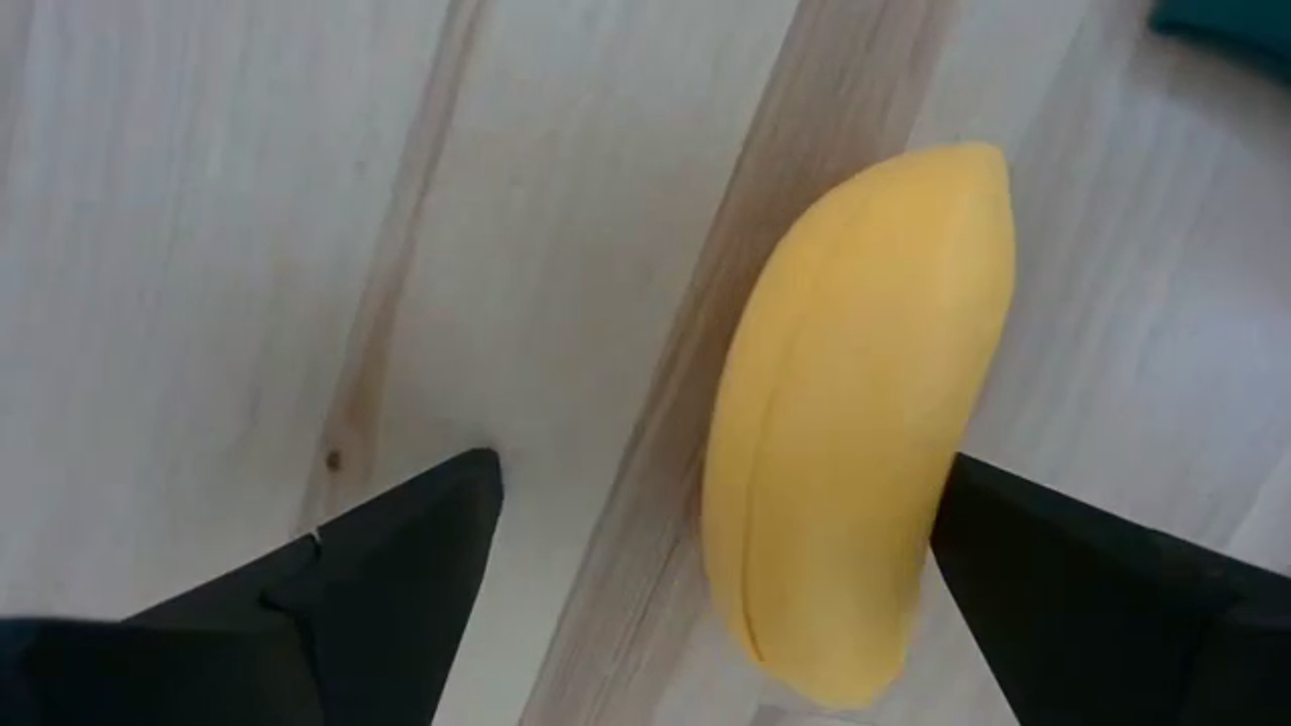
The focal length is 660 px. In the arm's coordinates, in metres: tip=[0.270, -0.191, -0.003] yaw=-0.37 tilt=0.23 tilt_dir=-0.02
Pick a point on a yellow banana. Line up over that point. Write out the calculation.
Yellow banana: pixel (848, 426)
Where the gripper would land: (710, 482)
Gap right in the image ≈ 0.011 m
Gap up in the image ≈ 0.018 m
Image right, in the arm's axes = (cos(yaw), sin(yaw)) = (cos(-0.37), sin(-0.37)) = (0.932, -0.362)
Image up, in the arm's axes = (-sin(yaw), cos(yaw)) = (0.362, 0.932)
Move = gap right × image right + gap up × image up = 0.011 × (0.932, -0.362) + 0.018 × (0.362, 0.932) = (0.017, 0.013) m
Target = tip + move = (0.270, -0.191) + (0.017, 0.013) = (0.287, -0.178) m
Length of the move = √(0.017² + 0.013²) = 0.021 m
Lined up before moving (within 0.02 m)? 0.021 ≥ 0.02, so no
